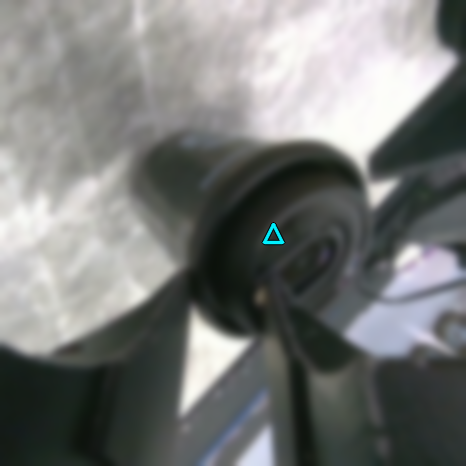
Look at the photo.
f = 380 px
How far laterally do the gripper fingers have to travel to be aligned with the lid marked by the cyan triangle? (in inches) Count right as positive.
+0.7
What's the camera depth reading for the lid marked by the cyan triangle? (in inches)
5.4
